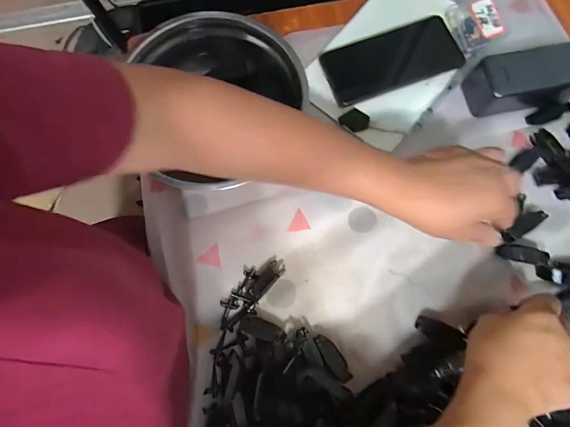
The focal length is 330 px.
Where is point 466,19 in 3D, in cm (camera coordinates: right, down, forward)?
(22.9, -24.5, 42.1)

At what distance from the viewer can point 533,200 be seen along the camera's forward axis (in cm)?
38.6

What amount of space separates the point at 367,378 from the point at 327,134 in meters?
0.249

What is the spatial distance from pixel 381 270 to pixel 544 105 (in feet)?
0.918

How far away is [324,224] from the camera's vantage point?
1.233 ft

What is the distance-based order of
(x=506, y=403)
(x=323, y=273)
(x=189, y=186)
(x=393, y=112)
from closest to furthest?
1. (x=506, y=403)
2. (x=189, y=186)
3. (x=323, y=273)
4. (x=393, y=112)

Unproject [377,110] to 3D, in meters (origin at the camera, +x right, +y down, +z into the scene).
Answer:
(0.113, -0.126, 0.408)

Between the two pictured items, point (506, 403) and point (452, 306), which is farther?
point (452, 306)

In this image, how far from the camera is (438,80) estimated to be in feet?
1.338

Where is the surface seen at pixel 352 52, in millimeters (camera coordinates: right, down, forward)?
(84, -201, 415)

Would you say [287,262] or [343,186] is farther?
[287,262]

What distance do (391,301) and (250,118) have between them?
0.249 metres

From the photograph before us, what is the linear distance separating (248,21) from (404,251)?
0.312 meters

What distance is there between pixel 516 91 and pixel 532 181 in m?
0.105

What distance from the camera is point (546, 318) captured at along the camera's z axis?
0.867ft

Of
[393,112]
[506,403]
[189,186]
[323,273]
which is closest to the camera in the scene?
[506,403]

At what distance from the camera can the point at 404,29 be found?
42.4 cm

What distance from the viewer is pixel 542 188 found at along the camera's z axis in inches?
15.25

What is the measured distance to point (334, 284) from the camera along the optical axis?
1.202ft

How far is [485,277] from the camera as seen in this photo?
1.198 ft

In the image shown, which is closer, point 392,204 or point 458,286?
point 392,204

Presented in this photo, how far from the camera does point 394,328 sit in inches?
14.05

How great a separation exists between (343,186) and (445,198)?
7.8cm
